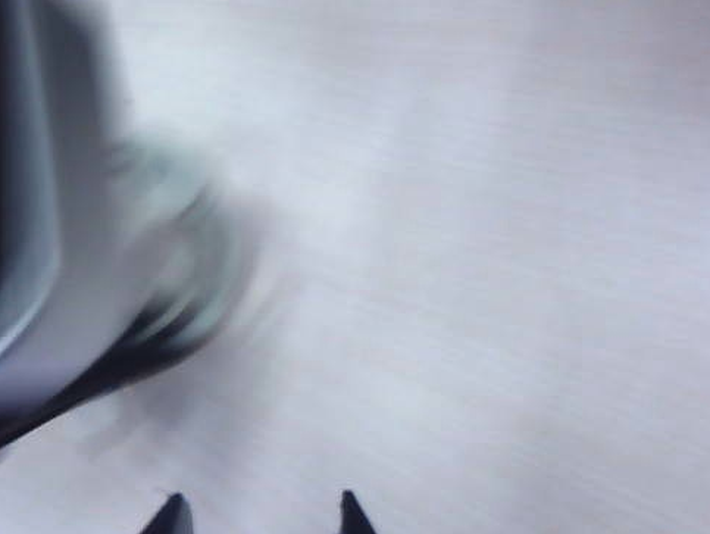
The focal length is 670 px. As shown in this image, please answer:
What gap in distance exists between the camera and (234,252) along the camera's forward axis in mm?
227

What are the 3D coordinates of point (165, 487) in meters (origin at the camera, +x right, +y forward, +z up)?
(-0.062, 0.219, -0.072)

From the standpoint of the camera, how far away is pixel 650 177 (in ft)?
0.616

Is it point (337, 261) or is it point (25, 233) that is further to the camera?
point (337, 261)

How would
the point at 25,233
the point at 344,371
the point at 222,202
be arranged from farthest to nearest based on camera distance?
the point at 222,202 > the point at 344,371 > the point at 25,233

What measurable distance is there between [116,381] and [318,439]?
6.2cm

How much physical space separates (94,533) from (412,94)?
179mm

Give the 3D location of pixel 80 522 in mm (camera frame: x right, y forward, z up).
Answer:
(-93, 227, -86)

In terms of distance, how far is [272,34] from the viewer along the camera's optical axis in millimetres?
239

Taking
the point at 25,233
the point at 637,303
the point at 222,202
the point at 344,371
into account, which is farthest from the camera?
the point at 222,202

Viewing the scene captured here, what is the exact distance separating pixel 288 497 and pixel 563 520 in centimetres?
7.9

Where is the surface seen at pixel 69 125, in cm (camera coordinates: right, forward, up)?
(-4.0, 9.1, 2.0)

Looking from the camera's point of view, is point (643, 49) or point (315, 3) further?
point (315, 3)

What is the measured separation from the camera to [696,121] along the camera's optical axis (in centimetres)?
18.6

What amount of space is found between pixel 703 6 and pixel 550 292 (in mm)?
92

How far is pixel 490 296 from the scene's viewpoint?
7.72 inches

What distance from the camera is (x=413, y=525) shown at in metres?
0.192

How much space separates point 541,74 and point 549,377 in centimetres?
9.0

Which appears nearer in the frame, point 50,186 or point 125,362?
point 50,186

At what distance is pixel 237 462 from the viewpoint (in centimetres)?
21.2

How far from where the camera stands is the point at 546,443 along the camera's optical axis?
0.184 metres

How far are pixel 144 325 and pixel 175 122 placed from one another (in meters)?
0.082

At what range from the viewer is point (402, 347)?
0.202 metres
